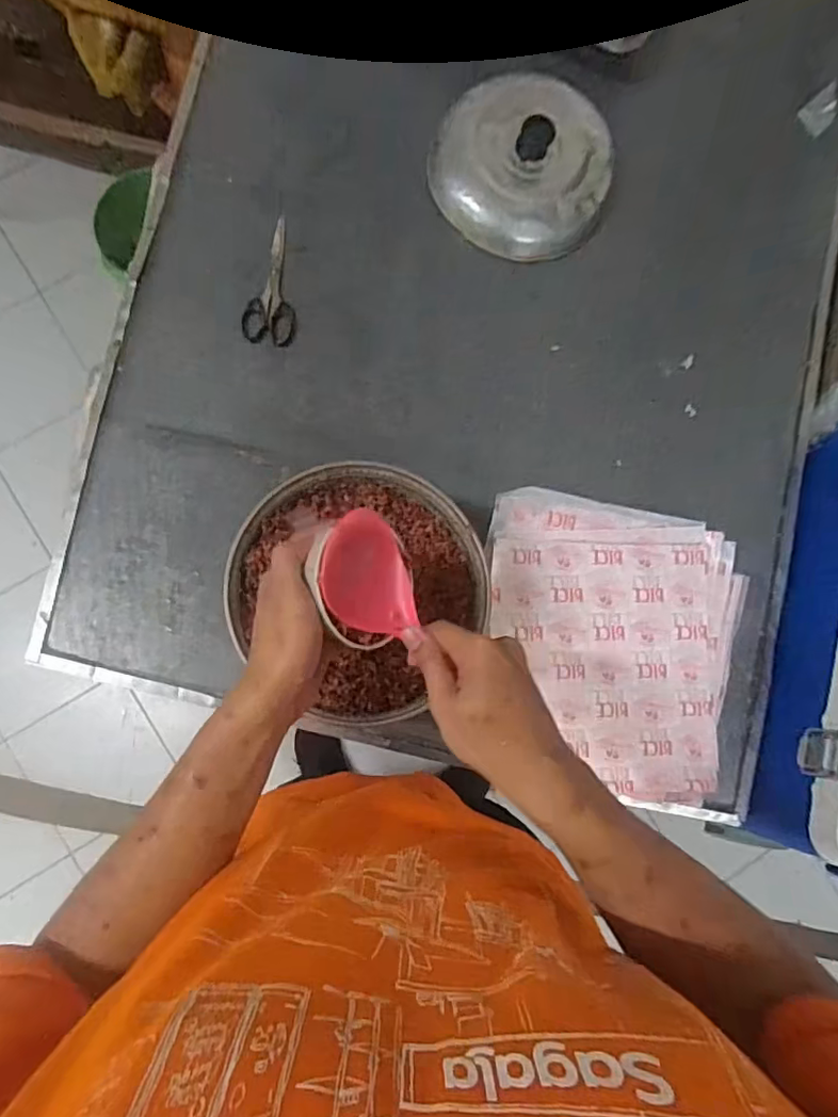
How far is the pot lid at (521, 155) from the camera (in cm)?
68.8
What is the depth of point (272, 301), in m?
0.680
